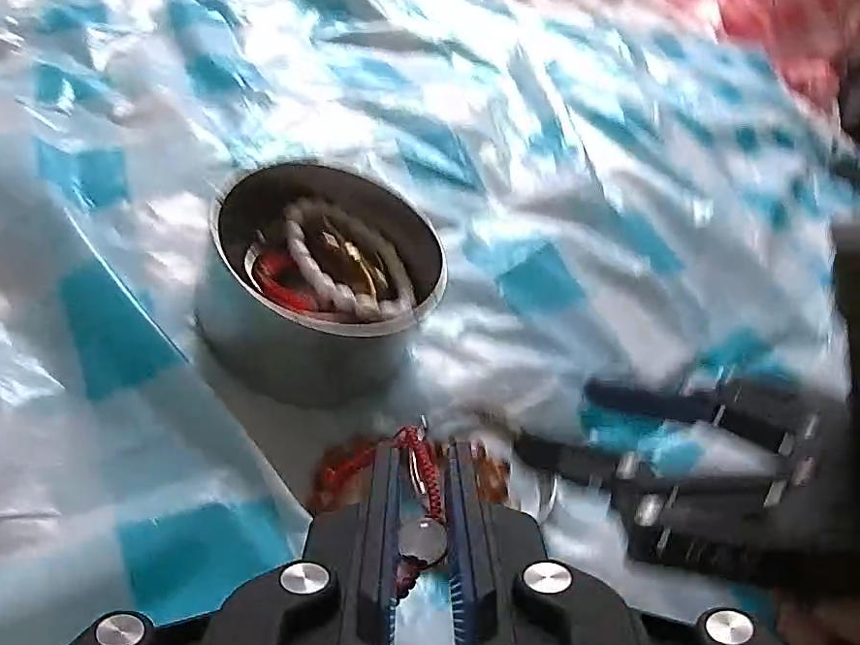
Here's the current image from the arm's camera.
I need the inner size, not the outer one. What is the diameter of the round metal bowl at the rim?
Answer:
93 millimeters.
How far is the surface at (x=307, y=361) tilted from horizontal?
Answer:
90 degrees.
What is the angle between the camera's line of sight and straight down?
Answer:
45 degrees.
